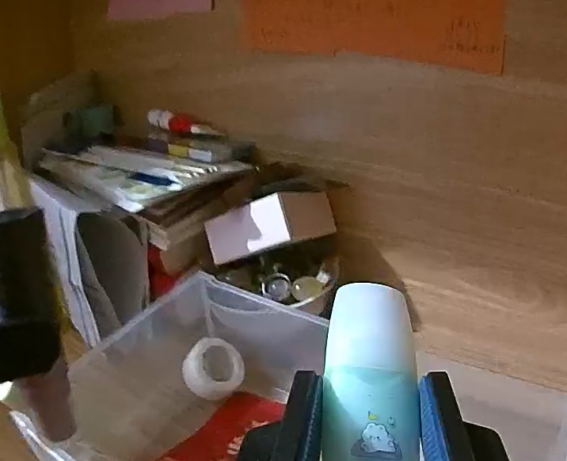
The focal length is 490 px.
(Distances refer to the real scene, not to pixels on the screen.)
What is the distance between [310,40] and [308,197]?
119mm

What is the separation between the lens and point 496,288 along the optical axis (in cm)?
33.2

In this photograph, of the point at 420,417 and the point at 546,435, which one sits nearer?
the point at 420,417

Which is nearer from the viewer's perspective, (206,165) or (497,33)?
(497,33)

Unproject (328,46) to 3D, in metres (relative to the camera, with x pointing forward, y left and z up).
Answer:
(0.340, -0.029, 0.135)

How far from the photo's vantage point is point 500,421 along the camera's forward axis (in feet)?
0.770

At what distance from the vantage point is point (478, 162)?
30.7 cm

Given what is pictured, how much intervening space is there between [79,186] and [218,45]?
16.2 cm

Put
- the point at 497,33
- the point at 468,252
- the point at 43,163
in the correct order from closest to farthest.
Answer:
the point at 497,33 → the point at 468,252 → the point at 43,163

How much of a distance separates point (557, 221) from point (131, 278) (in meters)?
0.311

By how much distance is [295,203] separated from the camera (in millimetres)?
348

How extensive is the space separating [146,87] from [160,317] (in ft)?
0.854

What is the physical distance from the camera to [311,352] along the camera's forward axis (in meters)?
0.298

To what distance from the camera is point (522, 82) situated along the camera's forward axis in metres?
0.270

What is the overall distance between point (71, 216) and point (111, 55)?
242 millimetres

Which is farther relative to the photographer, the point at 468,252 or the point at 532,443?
the point at 468,252

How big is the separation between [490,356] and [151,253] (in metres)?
0.277

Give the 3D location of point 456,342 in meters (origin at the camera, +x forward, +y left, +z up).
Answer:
(0.366, -0.137, -0.089)

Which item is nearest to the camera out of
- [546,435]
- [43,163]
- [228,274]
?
[546,435]

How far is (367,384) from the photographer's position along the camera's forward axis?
114mm

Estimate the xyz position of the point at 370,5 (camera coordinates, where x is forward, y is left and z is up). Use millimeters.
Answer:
(309, -54, 155)

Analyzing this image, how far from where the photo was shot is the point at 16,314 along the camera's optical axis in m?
0.143

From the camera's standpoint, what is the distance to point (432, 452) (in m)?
0.089
